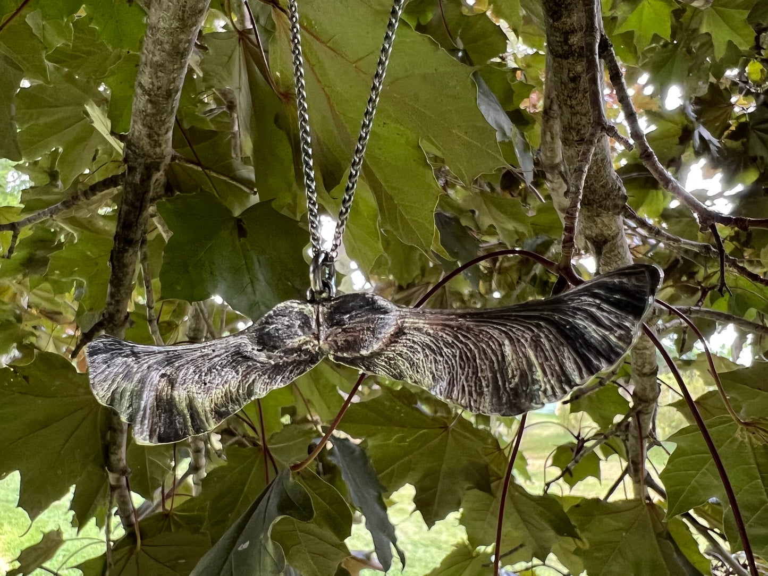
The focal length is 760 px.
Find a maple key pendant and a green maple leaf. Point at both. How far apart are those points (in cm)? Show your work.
Maple key pendant: at (386, 348), depth ≈ 11.7 cm
Green maple leaf: at (422, 449), depth ≈ 20.7 cm
Offset across the image ≈ 3.6 cm
Depth offset = 20.7 - 11.7 = 9.0 cm
Total distance = √(offset across the image² + depth offset²) = √(3.6² + 9.0²) = 9.7 cm
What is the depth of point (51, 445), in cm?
18.7
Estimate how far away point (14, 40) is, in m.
0.19
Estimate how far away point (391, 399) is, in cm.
20.2
